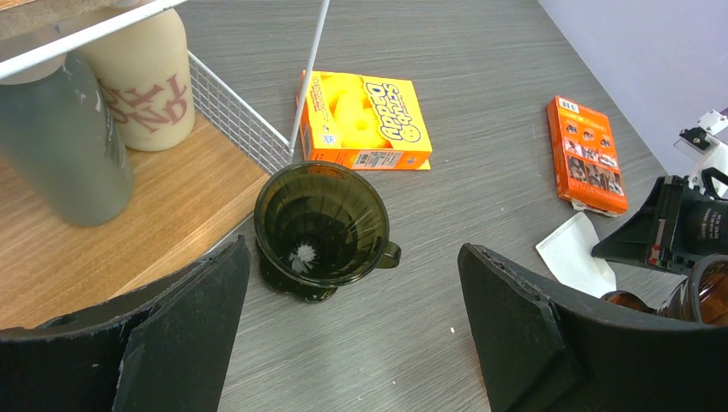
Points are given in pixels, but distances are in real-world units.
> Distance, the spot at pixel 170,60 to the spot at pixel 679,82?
741 mm
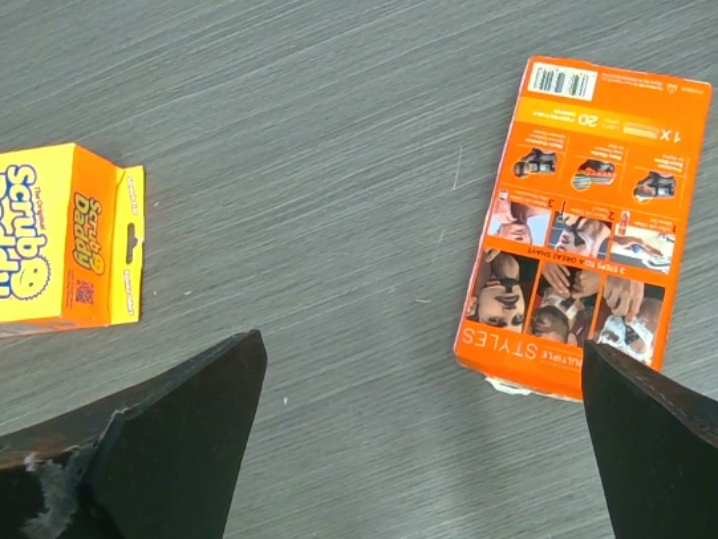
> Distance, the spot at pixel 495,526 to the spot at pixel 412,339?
108 mm
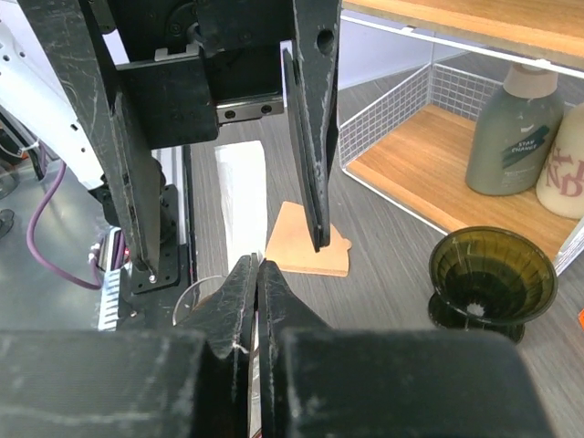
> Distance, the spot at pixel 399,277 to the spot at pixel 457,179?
169 mm
